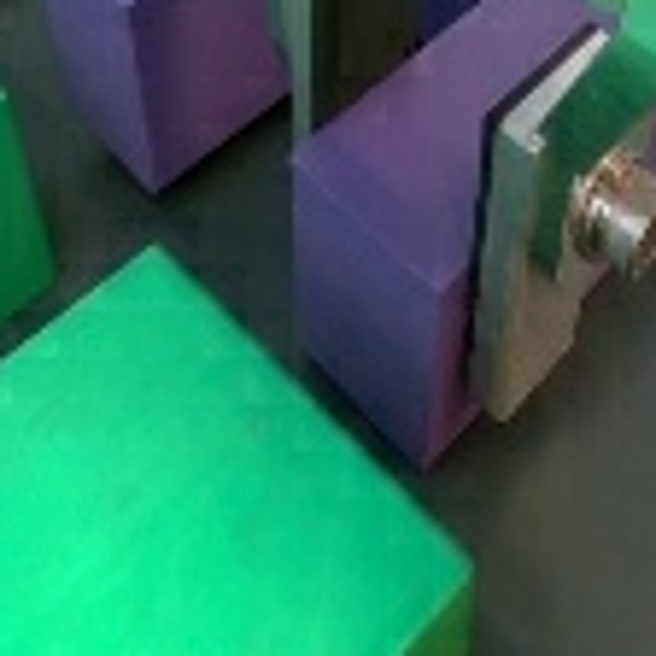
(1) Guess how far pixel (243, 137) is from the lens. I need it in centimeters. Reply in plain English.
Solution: Pixel (243, 137) has a depth from the camera of 19.6 cm.
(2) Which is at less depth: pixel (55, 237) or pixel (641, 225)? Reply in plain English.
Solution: Looking at pixel (55, 237) and pixel (641, 225), the camera sits closer to pixel (641, 225).
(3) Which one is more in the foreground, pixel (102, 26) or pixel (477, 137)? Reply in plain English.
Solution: From the camera's viewpoint, the closer of pixel (102, 26) and pixel (477, 137) is pixel (477, 137).
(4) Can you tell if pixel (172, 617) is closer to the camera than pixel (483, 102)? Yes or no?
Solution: yes
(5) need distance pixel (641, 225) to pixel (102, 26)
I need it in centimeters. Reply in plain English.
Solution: Straight-line distance, pixel (641, 225) to pixel (102, 26): 11.0 cm.
